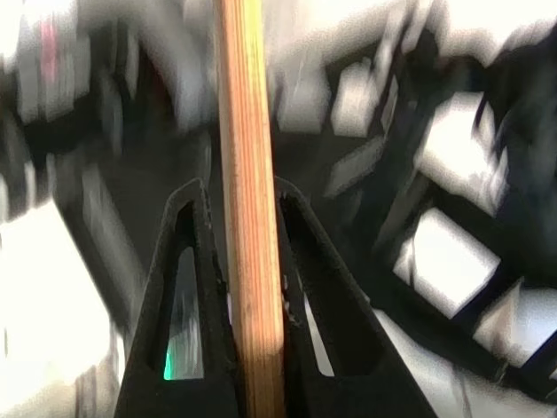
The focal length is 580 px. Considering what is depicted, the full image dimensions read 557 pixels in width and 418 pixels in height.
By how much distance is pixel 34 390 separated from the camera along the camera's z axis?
478 millimetres

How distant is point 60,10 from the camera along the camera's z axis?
658 millimetres

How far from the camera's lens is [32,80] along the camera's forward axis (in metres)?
0.656

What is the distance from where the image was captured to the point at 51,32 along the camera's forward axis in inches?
25.66
